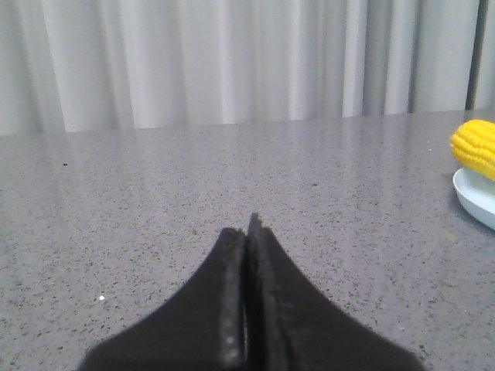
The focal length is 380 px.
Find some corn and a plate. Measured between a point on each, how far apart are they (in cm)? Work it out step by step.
Corn: pixel (473, 141), depth ~ 37.8 cm
Plate: pixel (475, 189), depth ~ 38.0 cm
Offset across the image ~ 4.8 cm
Depth offset = 38.0 - 37.8 = 0.2 cm
Straight-line distance = sqrt(offset across the image**2 + depth offset**2) = sqrt(4.8**2 + 0.2**2) = 4.8 cm
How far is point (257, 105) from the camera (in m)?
0.742
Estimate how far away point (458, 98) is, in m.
0.755
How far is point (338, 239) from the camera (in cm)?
31.4
